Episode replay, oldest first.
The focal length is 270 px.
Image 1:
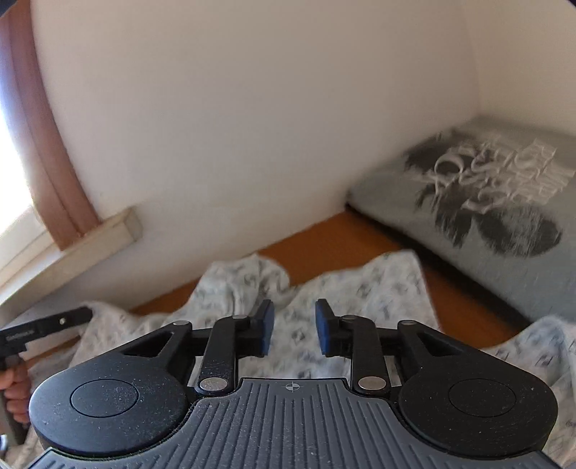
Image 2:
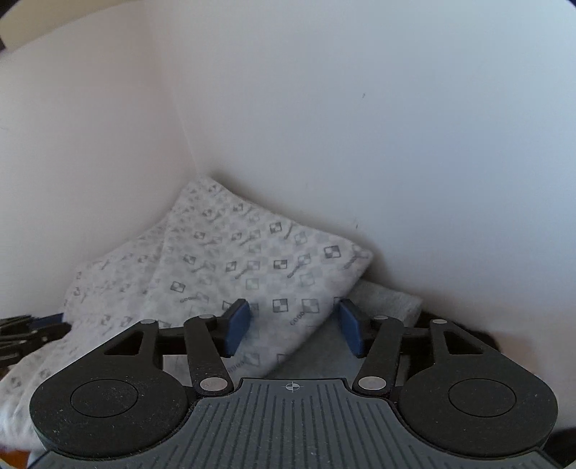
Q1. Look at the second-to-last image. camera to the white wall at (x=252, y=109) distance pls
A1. 0.245 m

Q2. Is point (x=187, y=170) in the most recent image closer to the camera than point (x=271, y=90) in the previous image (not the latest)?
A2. No

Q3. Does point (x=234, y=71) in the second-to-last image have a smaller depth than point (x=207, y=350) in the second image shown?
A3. No

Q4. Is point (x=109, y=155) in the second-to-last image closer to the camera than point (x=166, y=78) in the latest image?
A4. Yes

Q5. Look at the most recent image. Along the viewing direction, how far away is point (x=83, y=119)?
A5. 0.248 m

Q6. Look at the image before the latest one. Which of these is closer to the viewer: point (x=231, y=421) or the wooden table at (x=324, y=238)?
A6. Point (x=231, y=421)

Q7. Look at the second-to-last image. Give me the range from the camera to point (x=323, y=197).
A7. 0.323 m

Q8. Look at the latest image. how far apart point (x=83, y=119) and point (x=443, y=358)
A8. 0.423 m

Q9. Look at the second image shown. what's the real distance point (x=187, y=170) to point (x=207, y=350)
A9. 0.320 m

